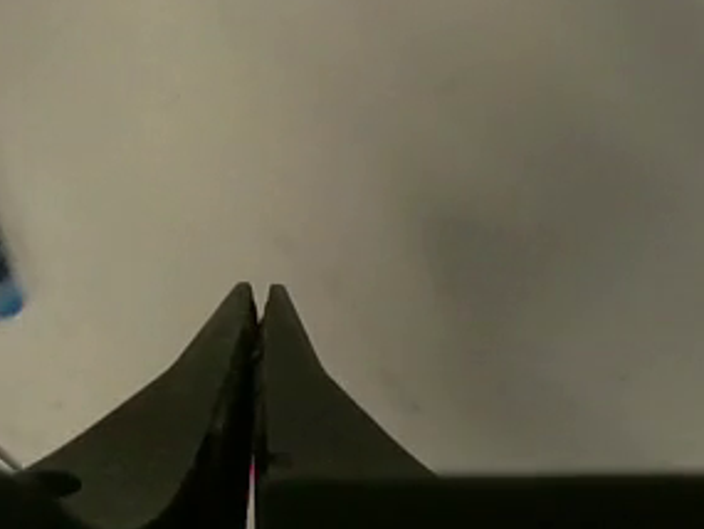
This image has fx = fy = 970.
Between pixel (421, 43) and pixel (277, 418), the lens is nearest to pixel (277, 418).
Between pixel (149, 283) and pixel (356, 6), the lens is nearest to pixel (356, 6).
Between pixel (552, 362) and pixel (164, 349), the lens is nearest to pixel (552, 362).
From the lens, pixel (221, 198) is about 0.25 m away.
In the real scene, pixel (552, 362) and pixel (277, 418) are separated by 0.16 m, point to point.
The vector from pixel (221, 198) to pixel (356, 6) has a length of 0.07 m.
